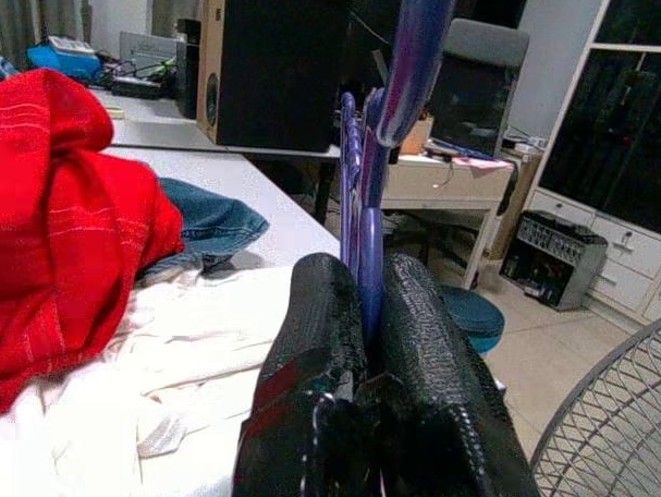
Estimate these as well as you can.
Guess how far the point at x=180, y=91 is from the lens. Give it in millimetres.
Roughly 1182mm.
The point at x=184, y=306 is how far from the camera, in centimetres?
Roughly 31.8cm.
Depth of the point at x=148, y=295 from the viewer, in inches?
Roughly 12.3in.
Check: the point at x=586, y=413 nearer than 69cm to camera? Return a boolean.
True
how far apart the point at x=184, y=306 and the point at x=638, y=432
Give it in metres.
Roughly 0.297m.
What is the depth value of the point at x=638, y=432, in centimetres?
Roughly 25.4cm.
